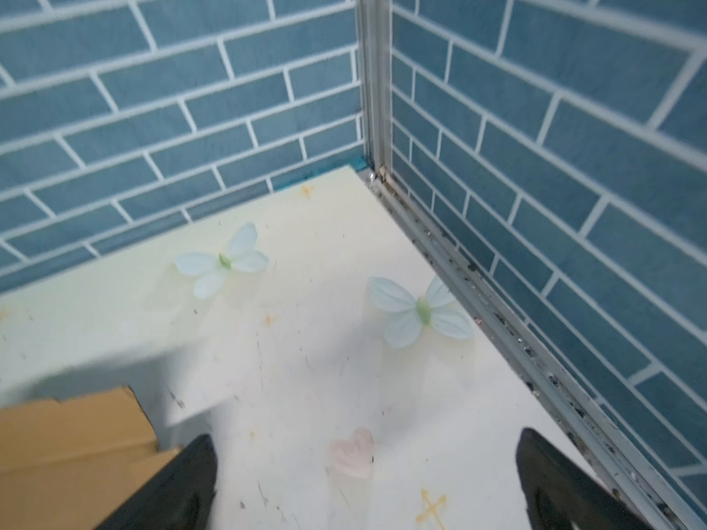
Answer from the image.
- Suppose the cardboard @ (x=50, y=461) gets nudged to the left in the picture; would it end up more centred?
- no
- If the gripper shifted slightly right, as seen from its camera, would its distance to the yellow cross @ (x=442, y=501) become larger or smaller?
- smaller
